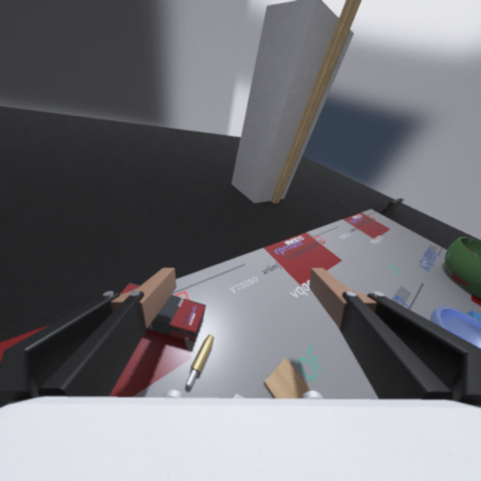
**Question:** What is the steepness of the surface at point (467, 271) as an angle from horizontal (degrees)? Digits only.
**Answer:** 68

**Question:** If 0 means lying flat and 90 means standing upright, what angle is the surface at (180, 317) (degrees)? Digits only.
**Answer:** 0

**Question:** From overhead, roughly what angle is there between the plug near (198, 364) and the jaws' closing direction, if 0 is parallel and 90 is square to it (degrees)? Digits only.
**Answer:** 71

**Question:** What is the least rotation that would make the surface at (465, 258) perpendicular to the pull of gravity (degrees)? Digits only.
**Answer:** 84

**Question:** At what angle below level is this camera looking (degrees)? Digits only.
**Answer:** 39

